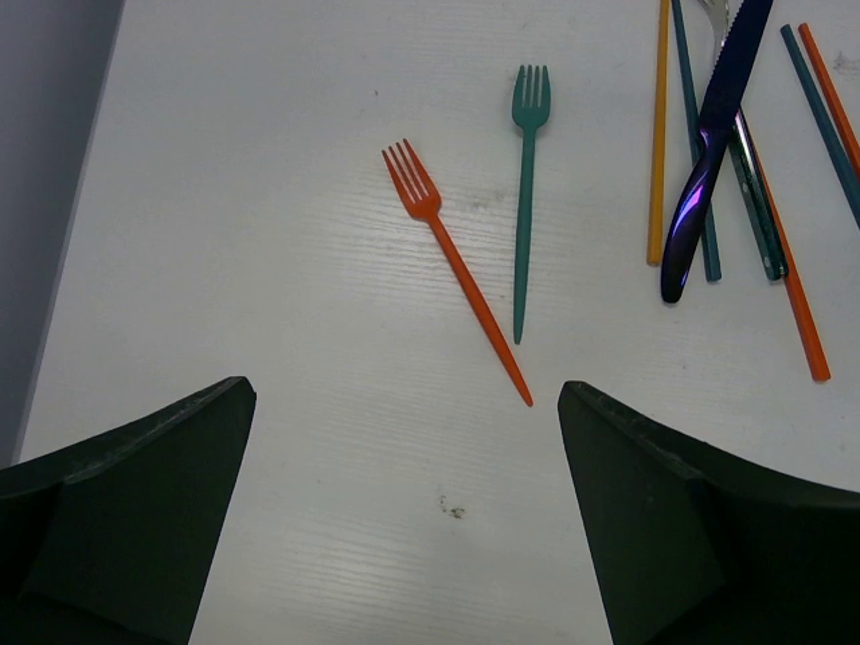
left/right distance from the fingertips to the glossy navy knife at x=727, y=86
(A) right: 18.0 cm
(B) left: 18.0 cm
A
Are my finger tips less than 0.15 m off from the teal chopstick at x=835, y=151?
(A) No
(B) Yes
A
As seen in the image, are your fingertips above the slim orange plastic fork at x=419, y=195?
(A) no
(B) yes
A
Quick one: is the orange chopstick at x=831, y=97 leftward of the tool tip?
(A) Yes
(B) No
B
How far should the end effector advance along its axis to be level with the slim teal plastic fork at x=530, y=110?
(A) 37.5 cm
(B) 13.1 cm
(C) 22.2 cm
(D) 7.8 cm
C
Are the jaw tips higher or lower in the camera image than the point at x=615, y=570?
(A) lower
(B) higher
B
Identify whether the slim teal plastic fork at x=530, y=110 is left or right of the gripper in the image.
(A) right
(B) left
A
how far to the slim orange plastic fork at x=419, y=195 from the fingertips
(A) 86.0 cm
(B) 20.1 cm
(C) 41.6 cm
B
